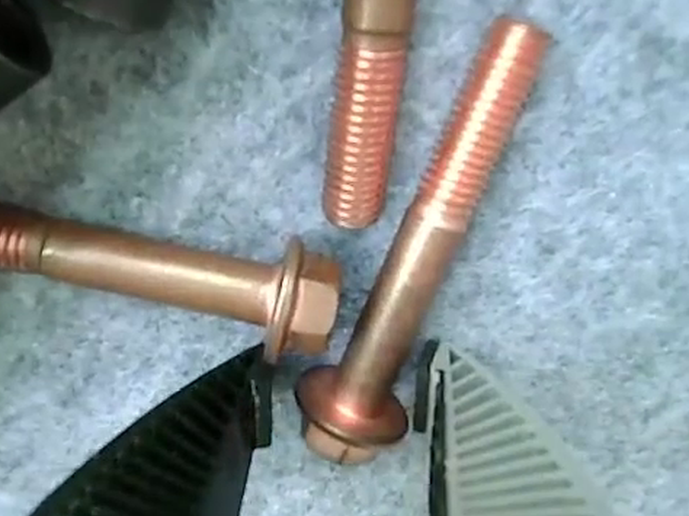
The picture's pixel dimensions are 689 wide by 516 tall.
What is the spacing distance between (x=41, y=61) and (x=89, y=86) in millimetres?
12

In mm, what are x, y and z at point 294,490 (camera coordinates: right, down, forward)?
(-10, 48, 137)

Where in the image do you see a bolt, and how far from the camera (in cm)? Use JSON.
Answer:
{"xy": [423, 242], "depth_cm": 10.4}

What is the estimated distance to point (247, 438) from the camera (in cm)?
11.3

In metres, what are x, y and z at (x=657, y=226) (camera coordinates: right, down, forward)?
(0.050, -0.005, 0.110)

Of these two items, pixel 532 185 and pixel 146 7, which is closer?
pixel 146 7

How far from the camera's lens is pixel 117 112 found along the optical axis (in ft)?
0.316

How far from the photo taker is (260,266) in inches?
4.15

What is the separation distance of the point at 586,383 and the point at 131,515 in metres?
0.084

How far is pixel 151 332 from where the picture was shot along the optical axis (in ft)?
0.377

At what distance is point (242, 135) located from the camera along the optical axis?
0.100 m

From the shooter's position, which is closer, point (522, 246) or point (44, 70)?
point (44, 70)

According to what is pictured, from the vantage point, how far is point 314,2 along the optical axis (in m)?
0.091

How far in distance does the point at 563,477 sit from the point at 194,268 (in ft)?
0.200

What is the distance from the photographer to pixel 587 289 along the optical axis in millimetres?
116

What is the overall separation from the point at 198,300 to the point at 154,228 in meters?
0.014

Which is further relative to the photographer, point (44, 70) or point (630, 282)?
point (630, 282)

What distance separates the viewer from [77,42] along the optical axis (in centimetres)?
9.1
